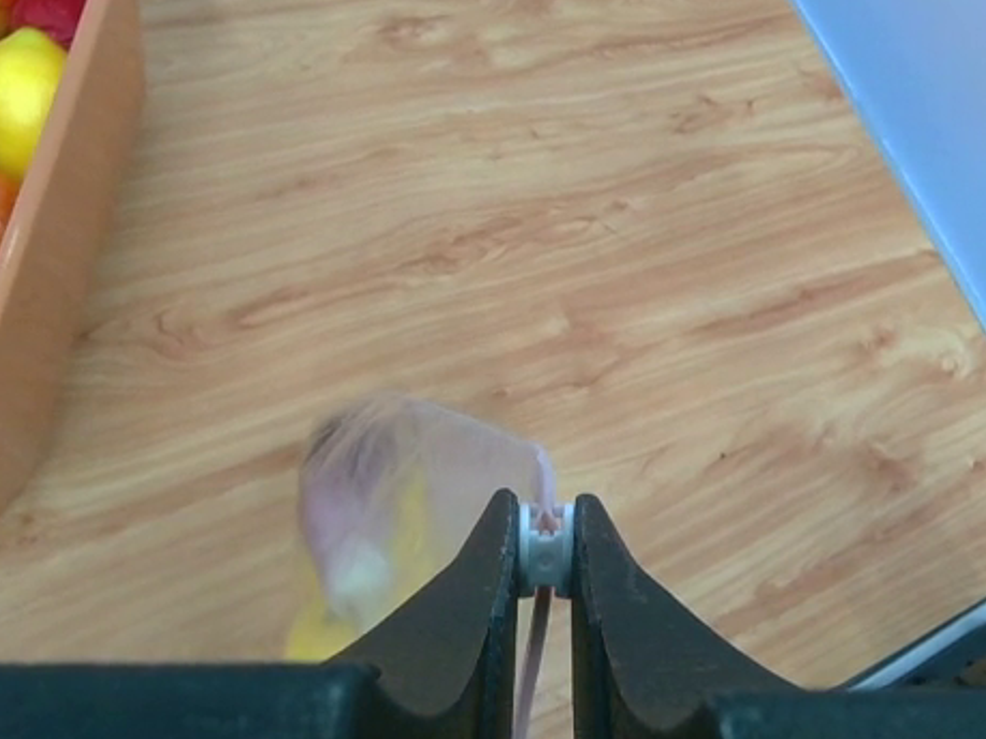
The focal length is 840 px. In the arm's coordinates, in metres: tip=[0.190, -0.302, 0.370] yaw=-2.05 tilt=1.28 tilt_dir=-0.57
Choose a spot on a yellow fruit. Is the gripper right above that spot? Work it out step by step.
Yellow fruit: pixel (16, 74)
Spot straight below the gripper: (370, 686)
Offset right in the picture ~ -0.208 m
Offset up in the picture ~ 0.270 m
Picture right, in the arm's axes = (cos(yaw), sin(yaw)) = (cos(-2.05), sin(-2.05)) = (-0.461, -0.887)
Picture up, in the arm's axes = (-sin(yaw), cos(yaw)) = (0.887, -0.461)
Move = offset right * picture right + offset up * picture up = -0.208 * (-0.461, -0.887) + 0.270 * (0.887, -0.461) = (0.335, 0.060) m
New position = tip + move = (0.190, -0.302) + (0.335, 0.060) = (0.525, -0.242) m
Length of the move = sqrt(0.335**2 + 0.060**2) = 0.340 m
Lined up (within 0.02 m)? 0.340 >= 0.02, so no
